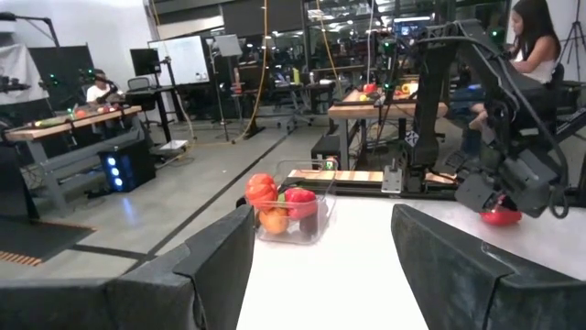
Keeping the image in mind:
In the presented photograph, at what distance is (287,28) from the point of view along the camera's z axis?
4.425 meters

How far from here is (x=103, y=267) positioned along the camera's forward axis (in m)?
2.048

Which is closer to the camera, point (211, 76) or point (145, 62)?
point (145, 62)

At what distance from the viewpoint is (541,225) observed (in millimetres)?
617

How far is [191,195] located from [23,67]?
225.7 centimetres

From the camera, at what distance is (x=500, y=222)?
0.626m

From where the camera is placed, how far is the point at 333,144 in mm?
2495

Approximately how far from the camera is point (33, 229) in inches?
105.71

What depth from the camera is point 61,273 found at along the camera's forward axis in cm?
203.4

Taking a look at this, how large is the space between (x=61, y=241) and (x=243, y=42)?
11.591 ft

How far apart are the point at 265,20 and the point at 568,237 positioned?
4.524 meters

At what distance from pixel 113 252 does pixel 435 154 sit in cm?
236.5

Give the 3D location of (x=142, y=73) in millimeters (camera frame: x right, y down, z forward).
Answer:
(-1826, -1115, 3493)

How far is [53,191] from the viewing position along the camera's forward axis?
283.8 cm

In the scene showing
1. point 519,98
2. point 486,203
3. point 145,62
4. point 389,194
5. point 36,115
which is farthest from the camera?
point 145,62

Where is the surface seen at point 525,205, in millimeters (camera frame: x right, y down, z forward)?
(378, 63, 484)

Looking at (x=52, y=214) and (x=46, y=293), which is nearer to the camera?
(x=46, y=293)

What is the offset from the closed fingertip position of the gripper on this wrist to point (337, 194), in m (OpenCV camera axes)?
(0.108, 0.058, 0.740)

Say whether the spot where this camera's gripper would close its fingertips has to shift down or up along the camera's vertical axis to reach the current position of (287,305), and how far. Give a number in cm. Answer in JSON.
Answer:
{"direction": "down", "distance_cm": 21.1}

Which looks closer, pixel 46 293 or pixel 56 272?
pixel 46 293

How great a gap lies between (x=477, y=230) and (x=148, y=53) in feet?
12.767

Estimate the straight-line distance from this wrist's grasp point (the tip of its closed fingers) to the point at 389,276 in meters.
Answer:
0.484

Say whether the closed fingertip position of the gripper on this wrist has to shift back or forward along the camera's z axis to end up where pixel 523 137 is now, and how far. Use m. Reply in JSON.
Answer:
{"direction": "forward", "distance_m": 0.327}

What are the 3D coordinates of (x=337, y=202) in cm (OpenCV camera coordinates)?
(11.3, 9.4, 81.0)

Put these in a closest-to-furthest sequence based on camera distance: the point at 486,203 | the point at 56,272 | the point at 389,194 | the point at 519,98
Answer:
the point at 519,98 → the point at 486,203 → the point at 389,194 → the point at 56,272

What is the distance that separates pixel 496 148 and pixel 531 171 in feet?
0.198

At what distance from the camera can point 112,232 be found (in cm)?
248.6
